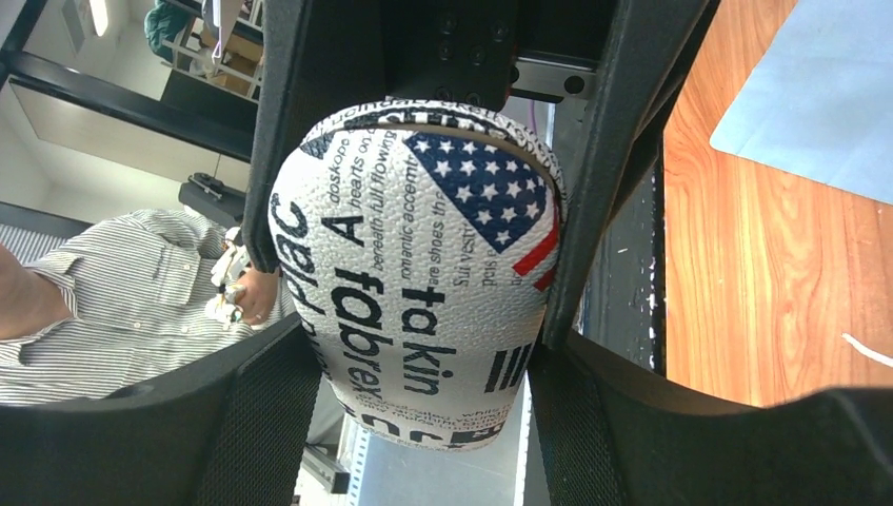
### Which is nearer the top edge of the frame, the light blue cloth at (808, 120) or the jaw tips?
the light blue cloth at (808, 120)

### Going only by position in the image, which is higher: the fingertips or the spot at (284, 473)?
the fingertips

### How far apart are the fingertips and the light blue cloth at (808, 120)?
27.2 centimetres

